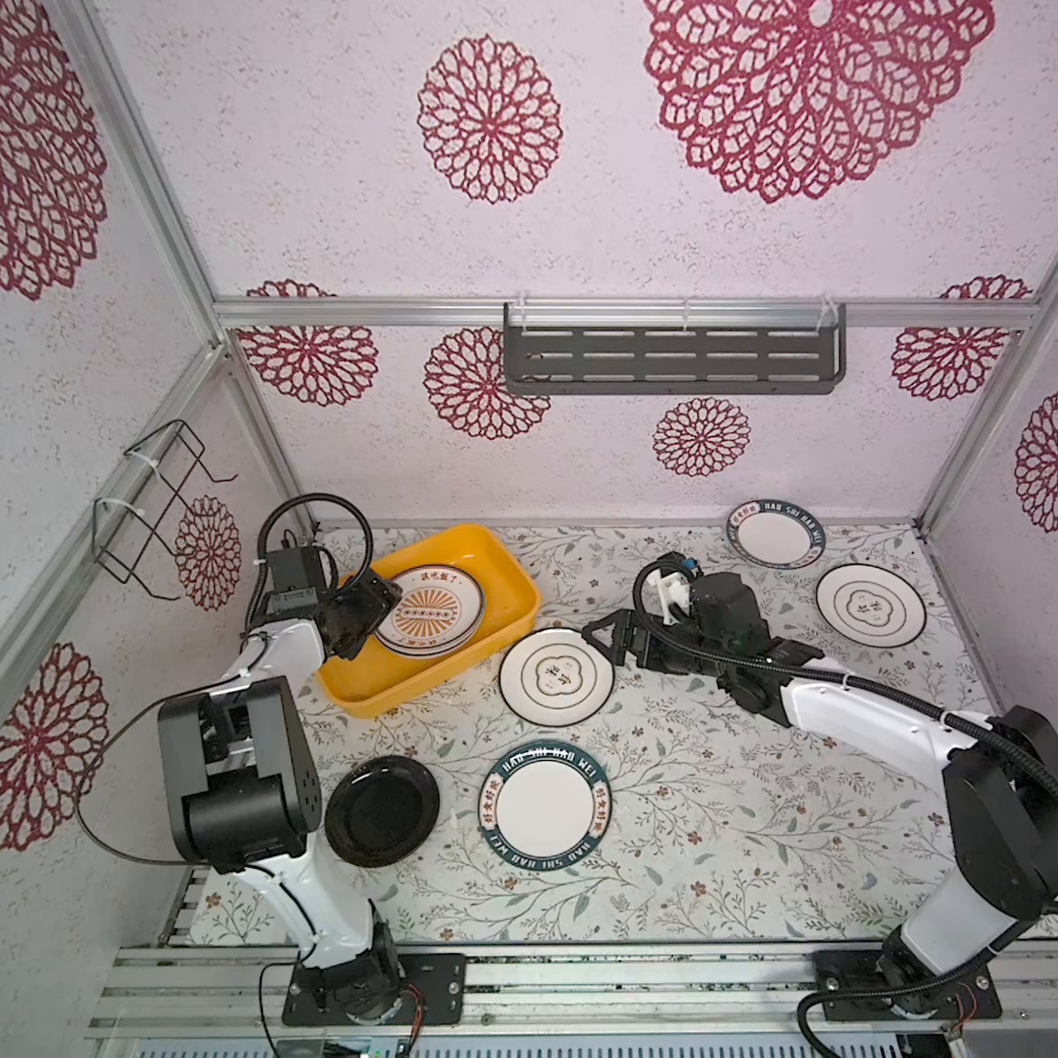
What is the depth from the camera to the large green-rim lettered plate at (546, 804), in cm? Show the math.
Physical size ≈ 18.1 cm
Edges: (499, 757), (593, 851)
Size in the image = √((593 − 499)² + (851 − 757)²) = 133 px
Focal length ≈ 660 px
Depth = focal length × physical size ÷ size in the image = 660 × 18.1 ÷ 133 = 89.8 cm
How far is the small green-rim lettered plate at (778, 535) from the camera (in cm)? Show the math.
Physical size ≈ 19.4 cm
Edges: (725, 535), (830, 535)
Size in the image = 830 − 725 = 105 px
Depth = focal length × physical size ÷ size in the image = 660 × 19.4 ÷ 105 = 121.9 cm
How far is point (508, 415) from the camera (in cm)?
111.4
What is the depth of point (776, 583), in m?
1.161
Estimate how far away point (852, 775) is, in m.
0.925
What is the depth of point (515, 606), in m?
1.103
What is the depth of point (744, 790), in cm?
91.1
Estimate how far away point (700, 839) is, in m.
0.870
